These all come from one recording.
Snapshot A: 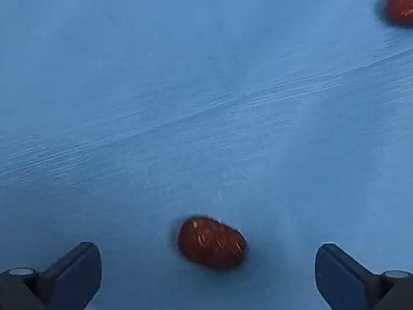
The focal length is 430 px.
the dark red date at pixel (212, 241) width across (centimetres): 2.2
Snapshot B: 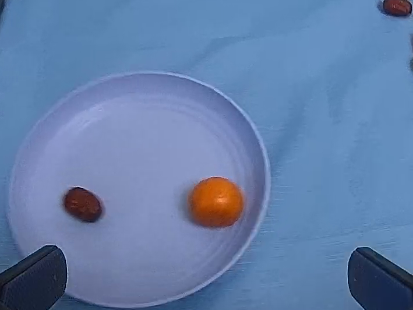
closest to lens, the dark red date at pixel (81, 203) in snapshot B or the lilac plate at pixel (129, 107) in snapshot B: dark red date
